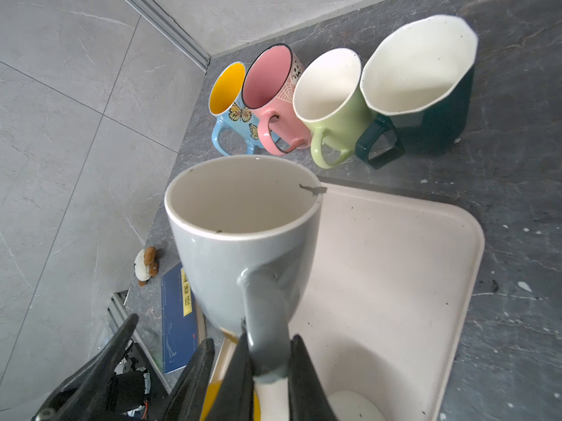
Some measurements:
Depth to the point at (58, 315), please.
Roughly 599 mm.
Depth to the point at (127, 251), please.
Roughly 690 mm.
Depth to the point at (12, 228), please.
Roughly 510 mm.
Depth to the point at (470, 31), please.
Roughly 180 mm.
Depth to the point at (38, 86), please.
Roughly 499 mm.
Depth to the point at (456, 280), please.
Roughly 237 mm.
